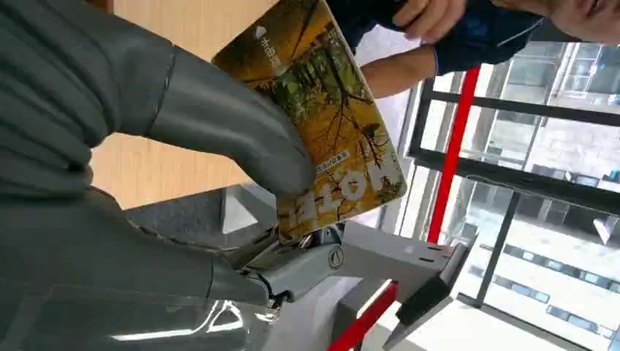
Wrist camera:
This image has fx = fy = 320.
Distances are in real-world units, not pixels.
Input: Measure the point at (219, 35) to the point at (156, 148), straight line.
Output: 15.3 centimetres
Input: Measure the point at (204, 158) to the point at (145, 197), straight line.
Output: 8.7 centimetres
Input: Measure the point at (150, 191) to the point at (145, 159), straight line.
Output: 4.1 centimetres
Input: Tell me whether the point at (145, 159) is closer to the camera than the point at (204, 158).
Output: yes
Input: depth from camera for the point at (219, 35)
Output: 37.4 centimetres
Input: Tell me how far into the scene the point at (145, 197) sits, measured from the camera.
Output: 36.0 centimetres
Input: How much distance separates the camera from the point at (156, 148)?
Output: 35.2 centimetres
